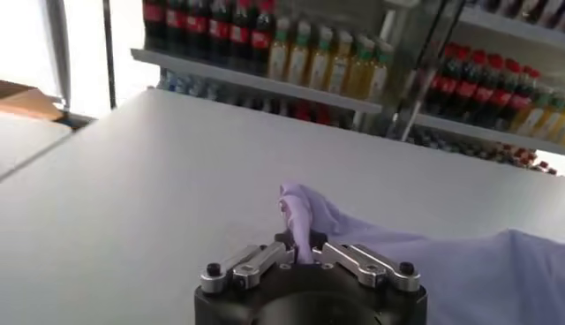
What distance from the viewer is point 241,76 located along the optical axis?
99.9 cm

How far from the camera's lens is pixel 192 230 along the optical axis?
26.0cm

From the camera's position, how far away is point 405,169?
467mm

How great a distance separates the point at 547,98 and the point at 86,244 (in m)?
1.426

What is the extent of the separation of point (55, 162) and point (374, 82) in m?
0.969

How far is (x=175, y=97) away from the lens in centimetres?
50.0

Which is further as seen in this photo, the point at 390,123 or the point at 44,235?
the point at 390,123

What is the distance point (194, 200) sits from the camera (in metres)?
0.292

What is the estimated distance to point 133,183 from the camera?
29.4 cm

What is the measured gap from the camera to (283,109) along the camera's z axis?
122.4cm

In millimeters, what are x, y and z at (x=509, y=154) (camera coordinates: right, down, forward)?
(1034, -55, 1312)

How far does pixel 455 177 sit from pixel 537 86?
931 mm

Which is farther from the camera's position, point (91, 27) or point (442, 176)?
point (91, 27)

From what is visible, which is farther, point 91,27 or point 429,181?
point 91,27

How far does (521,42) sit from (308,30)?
104.3cm

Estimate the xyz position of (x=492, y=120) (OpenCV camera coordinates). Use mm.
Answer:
(799, -177, 1101)

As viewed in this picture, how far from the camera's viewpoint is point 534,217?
425 millimetres
